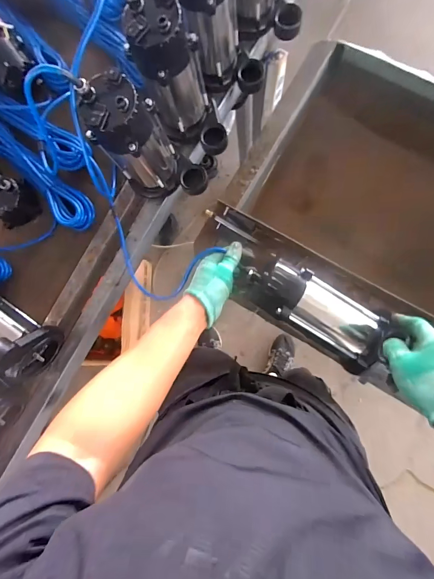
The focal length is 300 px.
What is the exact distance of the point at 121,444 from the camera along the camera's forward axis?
364 mm

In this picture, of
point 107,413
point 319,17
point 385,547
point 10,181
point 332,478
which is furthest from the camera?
point 319,17

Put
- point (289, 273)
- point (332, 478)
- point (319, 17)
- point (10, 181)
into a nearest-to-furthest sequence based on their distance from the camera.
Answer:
point (332, 478), point (289, 273), point (10, 181), point (319, 17)

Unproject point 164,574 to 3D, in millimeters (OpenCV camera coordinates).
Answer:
(-30, 163, 172)

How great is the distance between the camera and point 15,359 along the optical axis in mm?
530

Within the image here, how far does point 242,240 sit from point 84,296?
370mm

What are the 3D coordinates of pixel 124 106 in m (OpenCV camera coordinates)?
(-0.128, -0.253, 0.416)

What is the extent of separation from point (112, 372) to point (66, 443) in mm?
86

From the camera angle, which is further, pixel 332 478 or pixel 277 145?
pixel 277 145

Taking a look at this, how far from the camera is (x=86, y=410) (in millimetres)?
348

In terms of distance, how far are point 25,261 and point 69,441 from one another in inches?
22.98

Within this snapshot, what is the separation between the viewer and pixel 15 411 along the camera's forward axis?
648mm

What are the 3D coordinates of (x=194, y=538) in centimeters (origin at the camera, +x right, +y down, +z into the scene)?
(-1.5, 16.5, 20.0)

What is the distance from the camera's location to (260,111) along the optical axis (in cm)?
89.7

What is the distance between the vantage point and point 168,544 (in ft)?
0.621

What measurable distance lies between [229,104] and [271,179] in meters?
0.688

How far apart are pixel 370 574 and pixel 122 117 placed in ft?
1.758

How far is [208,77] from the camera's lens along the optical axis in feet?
1.962

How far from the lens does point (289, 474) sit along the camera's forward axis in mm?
290

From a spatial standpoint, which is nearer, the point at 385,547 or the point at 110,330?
the point at 385,547

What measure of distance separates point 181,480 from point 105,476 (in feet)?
0.470

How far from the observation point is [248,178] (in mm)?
633

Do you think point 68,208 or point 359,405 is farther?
point 359,405
